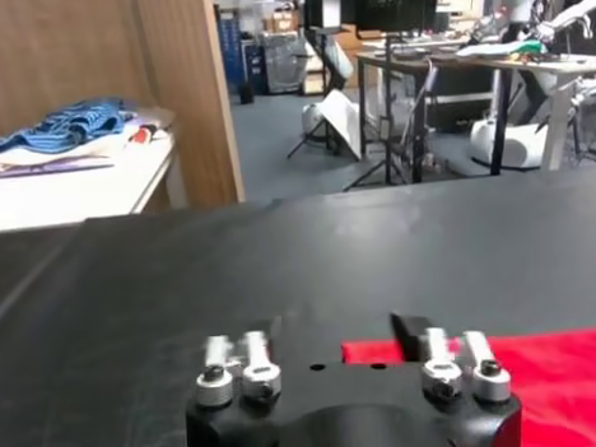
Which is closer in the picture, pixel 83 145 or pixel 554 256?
pixel 554 256

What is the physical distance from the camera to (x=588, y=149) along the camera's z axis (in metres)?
2.859

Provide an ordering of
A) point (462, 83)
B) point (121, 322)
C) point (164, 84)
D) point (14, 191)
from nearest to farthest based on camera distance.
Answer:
1. point (121, 322)
2. point (14, 191)
3. point (164, 84)
4. point (462, 83)

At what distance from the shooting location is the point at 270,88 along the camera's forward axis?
19.988 ft

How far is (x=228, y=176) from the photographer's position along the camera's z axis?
37.87 inches

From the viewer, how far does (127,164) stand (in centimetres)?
73.4

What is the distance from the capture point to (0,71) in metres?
1.106

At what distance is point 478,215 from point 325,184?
2.355m

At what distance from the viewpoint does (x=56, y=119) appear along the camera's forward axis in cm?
83.1

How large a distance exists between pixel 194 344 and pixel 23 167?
586 mm

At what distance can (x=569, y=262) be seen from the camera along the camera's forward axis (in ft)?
1.147

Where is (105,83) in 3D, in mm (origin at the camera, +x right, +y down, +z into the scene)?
(-535, -389, 1195)

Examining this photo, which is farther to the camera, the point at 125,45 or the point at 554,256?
the point at 125,45

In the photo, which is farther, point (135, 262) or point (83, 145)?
point (83, 145)

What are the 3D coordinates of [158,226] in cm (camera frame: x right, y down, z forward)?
(-15.7, 0.3, 48.4)

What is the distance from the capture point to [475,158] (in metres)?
2.903

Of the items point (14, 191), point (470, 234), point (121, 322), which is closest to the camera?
point (121, 322)

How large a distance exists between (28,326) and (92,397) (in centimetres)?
11.5

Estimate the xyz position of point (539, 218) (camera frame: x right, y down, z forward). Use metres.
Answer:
(0.255, -0.005, 0.426)

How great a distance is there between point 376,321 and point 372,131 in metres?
3.200

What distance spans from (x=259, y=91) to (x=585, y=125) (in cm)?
437.5

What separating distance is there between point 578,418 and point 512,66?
1.630 metres

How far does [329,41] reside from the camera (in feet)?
11.188
